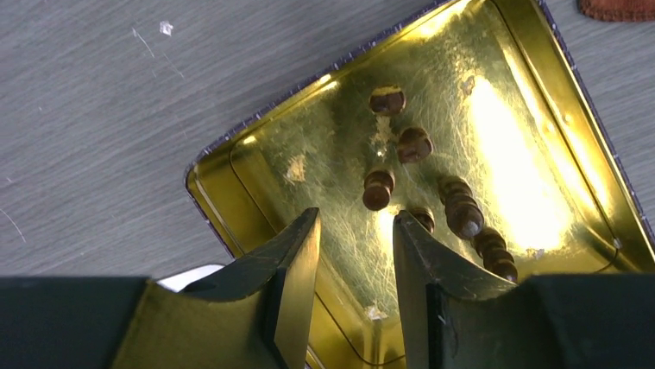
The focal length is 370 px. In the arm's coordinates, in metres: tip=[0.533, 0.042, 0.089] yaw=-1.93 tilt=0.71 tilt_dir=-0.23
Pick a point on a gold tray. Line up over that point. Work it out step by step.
Gold tray: pixel (479, 65)
Spot straight below the gripper: (363, 196)
Error right in the image ≈ 0.058 m
Error up in the image ≈ 0.065 m
Image right, in the arm's axes = (cos(yaw), sin(yaw)) = (cos(-1.93), sin(-1.93)) = (-0.352, -0.936)
Image up, in the arm's axes = (-sin(yaw), cos(yaw)) = (0.936, -0.352)
Move = error right * image right + error up * image up = 0.058 * (-0.352, -0.936) + 0.065 * (0.936, -0.352) = (0.040, -0.077) m
Target = tip + move = (0.533, 0.042) + (0.040, -0.077) = (0.573, -0.035) m
Distance to move = sqrt(0.040^2 + (-0.077)^2) = 0.087 m
Lined up before moving (within 0.02 m)? 0.087 >= 0.02, so no
